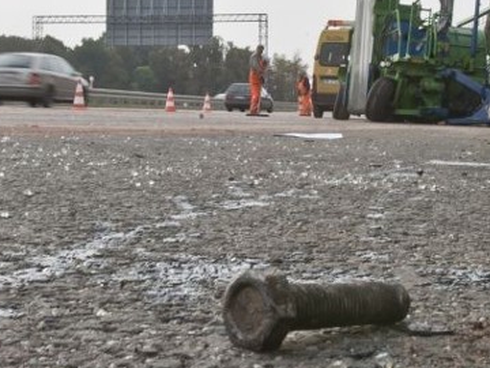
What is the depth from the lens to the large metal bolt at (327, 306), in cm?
187.3
